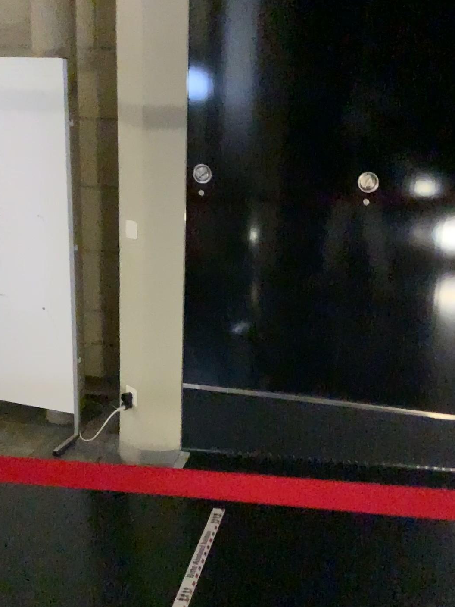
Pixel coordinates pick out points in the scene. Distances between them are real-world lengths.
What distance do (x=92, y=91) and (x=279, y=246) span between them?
1307 millimetres

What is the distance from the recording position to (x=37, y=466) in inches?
46.2

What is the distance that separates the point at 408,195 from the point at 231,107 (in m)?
0.80

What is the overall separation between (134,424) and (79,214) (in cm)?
114

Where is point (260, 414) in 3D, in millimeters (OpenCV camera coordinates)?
(148, 503, 3097)

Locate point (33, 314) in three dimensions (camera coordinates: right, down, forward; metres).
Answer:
(-1.02, 0.06, 3.60)

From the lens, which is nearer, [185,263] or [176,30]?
[176,30]

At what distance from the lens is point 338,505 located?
1098 millimetres

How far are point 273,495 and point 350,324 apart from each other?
186 cm

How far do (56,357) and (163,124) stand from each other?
1.44m

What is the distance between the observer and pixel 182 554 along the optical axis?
2504 mm

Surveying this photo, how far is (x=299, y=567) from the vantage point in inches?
95.5

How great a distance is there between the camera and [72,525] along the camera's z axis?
265cm

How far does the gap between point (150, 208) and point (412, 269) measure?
1151 millimetres

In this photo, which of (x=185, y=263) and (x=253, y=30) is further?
(x=185, y=263)

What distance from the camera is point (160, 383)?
3231 millimetres

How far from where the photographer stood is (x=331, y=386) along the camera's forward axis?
3.00 meters

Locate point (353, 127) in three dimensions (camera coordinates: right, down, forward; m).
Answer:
(0.50, -0.70, 2.72)

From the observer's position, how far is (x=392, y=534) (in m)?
2.60

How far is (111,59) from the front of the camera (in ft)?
10.3
